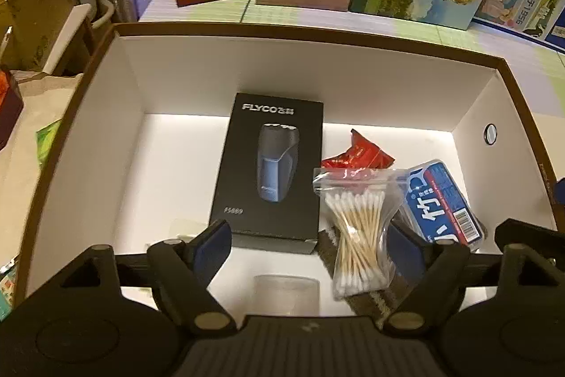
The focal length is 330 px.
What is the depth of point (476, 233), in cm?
23.1
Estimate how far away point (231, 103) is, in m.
0.302
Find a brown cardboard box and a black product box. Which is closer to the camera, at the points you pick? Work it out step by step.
Brown cardboard box: pixel (45, 12), depth ~ 71.8 cm
Black product box: pixel (265, 195), depth ~ 23.6 cm
Comparison: 23.6 < 71.8
Answer: black product box
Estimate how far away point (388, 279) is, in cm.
22.3
